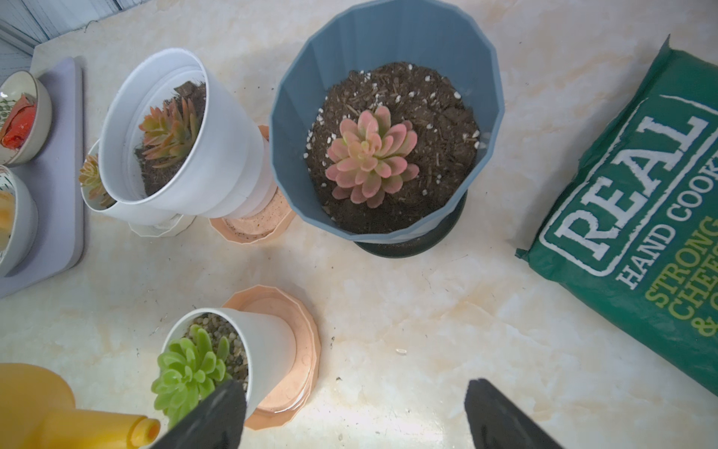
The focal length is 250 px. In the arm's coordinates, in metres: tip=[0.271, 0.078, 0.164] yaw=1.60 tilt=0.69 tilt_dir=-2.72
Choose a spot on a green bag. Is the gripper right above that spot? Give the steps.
Green bag: pixel (641, 217)
Spot straight below the gripper: (405, 323)
Offset right in the image ≈ 0.171 m
Offset up in the image ≈ 0.081 m
Image right, in the arm's axes = (cos(yaw), sin(yaw)) = (cos(1.60), sin(1.60)) = (-0.029, 1.000)
Image up, in the arm's axes = (-sin(yaw), cos(yaw)) = (-1.000, -0.029)
Move = offset right × image right + offset up × image up = 0.171 × (-0.029, 1.000) + 0.081 × (-1.000, -0.029) = (-0.086, 0.169) m
Goal = tip + move = (0.271, 0.078) + (-0.086, 0.169) = (0.185, 0.247) m
Length of the move = √((-0.086)² + 0.169²) = 0.190 m
Lined up (within 0.02 m)? 0.190 ≥ 0.02, so no
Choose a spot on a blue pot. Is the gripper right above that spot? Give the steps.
Blue pot: pixel (389, 34)
Spot straight below the gripper: (405, 323)
Offset right in the image ≈ 0.007 m (measured parallel to the ground, though from here the point appears left of the landing spot)
Offset up in the image ≈ 0.183 m
Image right, in the arm's axes = (cos(yaw), sin(yaw)) = (cos(1.60), sin(1.60)) = (-0.029, 1.000)
Image up, in the arm's axes = (-sin(yaw), cos(yaw)) = (-1.000, -0.029)
Move = offset right × image right + offset up × image up = 0.007 × (-0.029, 1.000) + 0.183 × (-1.000, -0.029) = (-0.183, 0.002) m
Goal = tip + move = (0.271, 0.078) + (-0.183, 0.002) = (0.088, 0.080) m
Length of the move = √((-0.183)² + 0.002²) = 0.183 m
Lined up (within 0.02 m)? 0.183 ≥ 0.02, so no
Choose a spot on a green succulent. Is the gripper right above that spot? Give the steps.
Green succulent: pixel (187, 369)
Spot straight below the gripper: (405, 323)
Offset right in the image ≈ -0.137 m
Offset up in the image ≈ -0.020 m
Image right, in the arm's axes = (cos(yaw), sin(yaw)) = (cos(1.60), sin(1.60)) = (-0.029, 1.000)
Image up, in the arm's axes = (-sin(yaw), cos(yaw)) = (-1.000, -0.029)
Move = offset right × image right + offset up × image up = -0.137 × (-0.029, 1.000) + (-0.020) × (-1.000, -0.029) = (0.024, -0.136) m
Goal = tip + move = (0.271, 0.078) + (0.024, -0.136) = (0.295, -0.058) m
Length of the move = √(0.024² + (-0.136)²) = 0.138 m
Lined up (within 0.02 m)? 0.138 ≥ 0.02, so no
